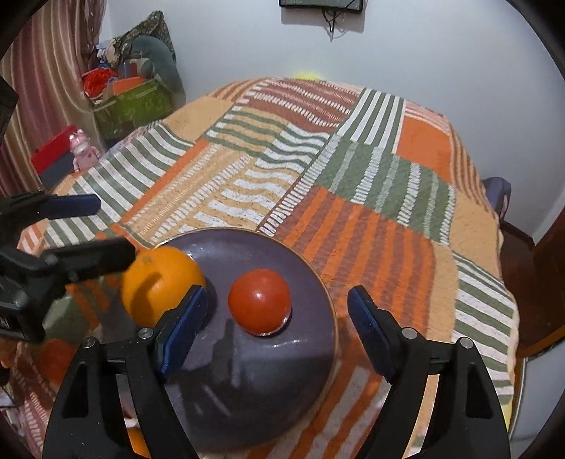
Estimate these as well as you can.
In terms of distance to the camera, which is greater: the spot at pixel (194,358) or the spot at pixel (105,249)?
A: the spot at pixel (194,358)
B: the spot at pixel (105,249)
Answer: A: the spot at pixel (194,358)
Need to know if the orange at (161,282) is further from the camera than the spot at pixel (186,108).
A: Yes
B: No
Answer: B: No
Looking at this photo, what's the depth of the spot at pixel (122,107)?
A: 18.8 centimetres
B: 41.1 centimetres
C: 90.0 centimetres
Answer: C: 90.0 centimetres
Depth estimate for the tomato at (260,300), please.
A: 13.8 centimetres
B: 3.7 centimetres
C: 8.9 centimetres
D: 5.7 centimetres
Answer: A: 13.8 centimetres
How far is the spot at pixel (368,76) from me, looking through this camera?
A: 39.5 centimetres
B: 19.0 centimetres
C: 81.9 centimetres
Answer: C: 81.9 centimetres
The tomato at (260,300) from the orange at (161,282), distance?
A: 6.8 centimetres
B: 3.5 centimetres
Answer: A: 6.8 centimetres
